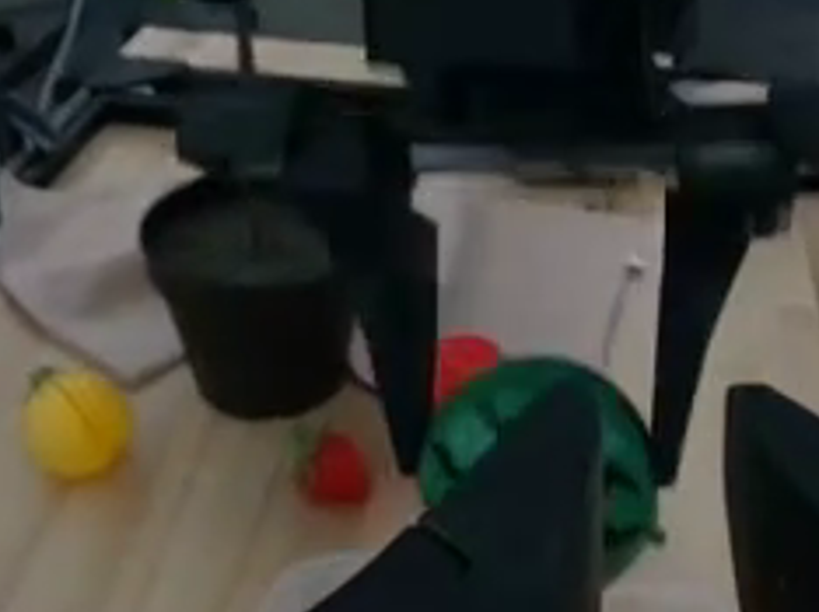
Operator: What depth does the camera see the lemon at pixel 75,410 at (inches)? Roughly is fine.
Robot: 21 inches, roughly.
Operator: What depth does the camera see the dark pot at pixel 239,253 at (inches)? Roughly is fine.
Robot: 23 inches, roughly.
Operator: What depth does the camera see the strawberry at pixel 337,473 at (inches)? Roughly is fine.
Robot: 22 inches, roughly.
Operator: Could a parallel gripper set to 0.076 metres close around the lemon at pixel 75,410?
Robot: yep
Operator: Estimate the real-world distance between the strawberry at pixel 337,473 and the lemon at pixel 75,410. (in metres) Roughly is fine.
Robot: ~0.13 metres
